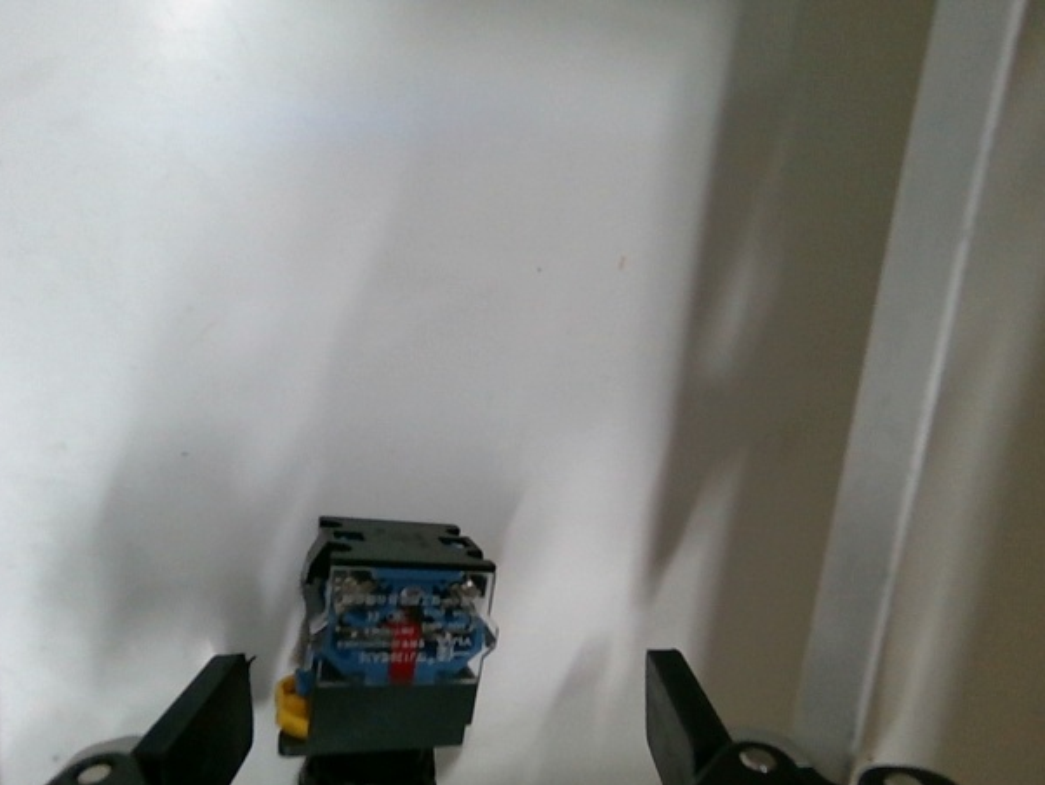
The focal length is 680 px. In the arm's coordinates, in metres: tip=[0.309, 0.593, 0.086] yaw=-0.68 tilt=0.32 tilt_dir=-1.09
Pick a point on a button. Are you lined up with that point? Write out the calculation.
Button: pixel (393, 653)
Spot straight below the gripper: (448, 665)
Offset right in the picture ≈ -0.017 m
Offset up in the picture ≈ 0.024 m
Picture right, in the arm's axes = (cos(yaw), sin(yaw)) = (cos(-0.68), sin(-0.68)) = (0.778, -0.629)
Picture up, in the arm's axes = (-sin(yaw), cos(yaw)) = (0.629, 0.778)
Move = offset right × picture right + offset up × picture up = -0.017 × (0.778, -0.629) + 0.024 × (0.629, 0.778) = (0.002, 0.029) m
Target = tip + move = (0.309, 0.593) + (0.002, 0.029) = (0.311, 0.622) m
Distance to move = √(0.002² + 0.029²) = 0.029 m
Lined up (within 0.02 m)? 0.029 ≥ 0.02, so no
